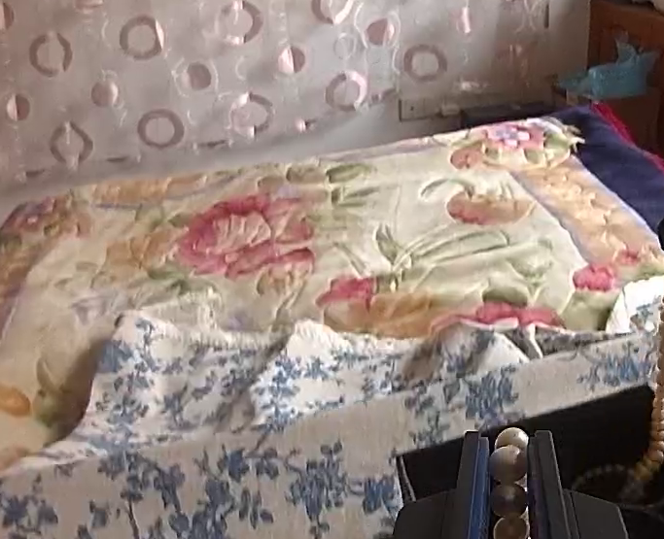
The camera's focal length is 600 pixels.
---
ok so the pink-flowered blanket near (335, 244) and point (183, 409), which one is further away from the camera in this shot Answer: pink-flowered blanket near (335, 244)
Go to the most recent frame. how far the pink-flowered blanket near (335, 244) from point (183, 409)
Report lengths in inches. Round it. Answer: 18
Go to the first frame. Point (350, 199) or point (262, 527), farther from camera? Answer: point (350, 199)
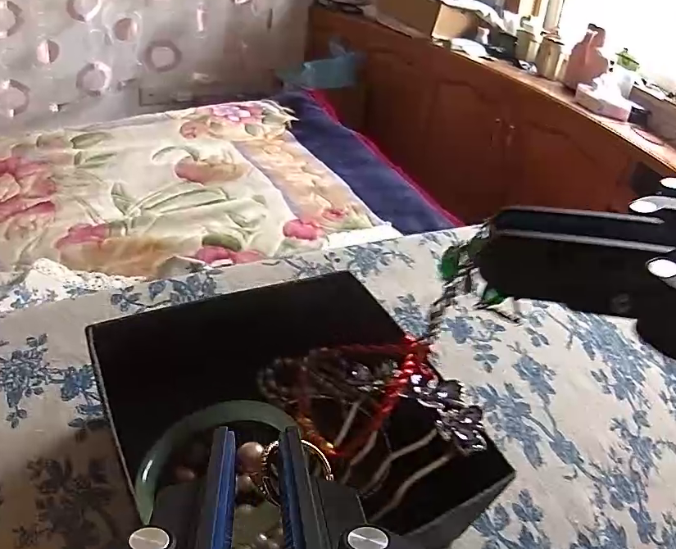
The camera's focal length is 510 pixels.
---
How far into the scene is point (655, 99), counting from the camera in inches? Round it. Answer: 52
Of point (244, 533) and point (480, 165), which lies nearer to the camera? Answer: point (244, 533)
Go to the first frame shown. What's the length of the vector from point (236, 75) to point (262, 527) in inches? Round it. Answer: 73
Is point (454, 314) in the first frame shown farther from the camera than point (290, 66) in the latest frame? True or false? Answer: false
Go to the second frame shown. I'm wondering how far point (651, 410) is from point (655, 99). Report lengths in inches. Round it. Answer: 58
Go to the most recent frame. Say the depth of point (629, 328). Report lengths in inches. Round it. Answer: 14
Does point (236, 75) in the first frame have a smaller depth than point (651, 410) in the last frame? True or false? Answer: false
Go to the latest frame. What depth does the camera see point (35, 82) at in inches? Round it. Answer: 62
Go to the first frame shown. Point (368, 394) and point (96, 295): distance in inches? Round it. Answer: 23
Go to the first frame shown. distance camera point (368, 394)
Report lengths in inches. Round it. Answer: 28
